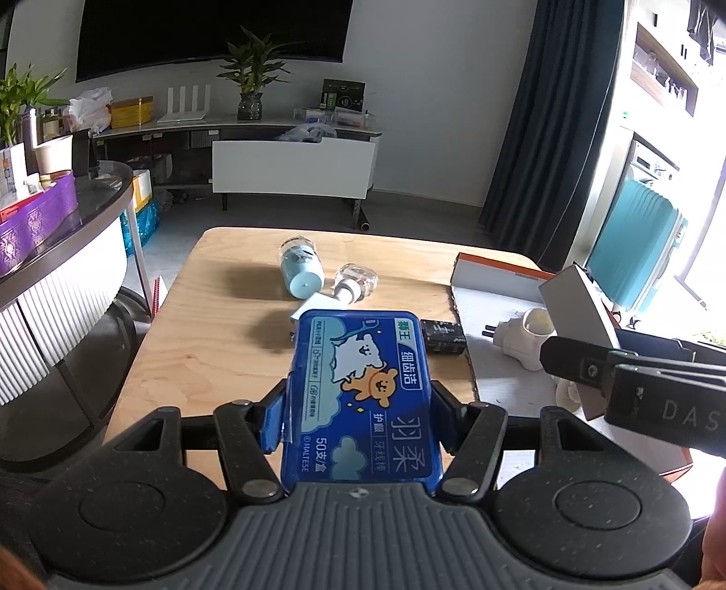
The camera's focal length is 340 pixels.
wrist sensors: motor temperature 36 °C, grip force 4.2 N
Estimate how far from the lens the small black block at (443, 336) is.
About 33.0 cm.

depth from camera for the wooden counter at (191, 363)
About 27.7 cm.

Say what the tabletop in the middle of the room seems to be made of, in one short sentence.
The tabletop seems to be made of light-coloured wood.

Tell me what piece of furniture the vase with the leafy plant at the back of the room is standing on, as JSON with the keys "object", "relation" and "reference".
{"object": "vase with leafy plant", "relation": "on", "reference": "desk"}

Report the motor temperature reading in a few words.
36 °C

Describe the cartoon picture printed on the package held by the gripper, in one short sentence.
It shows a white cartoon animal and an orange cartoon animal on a blue background.

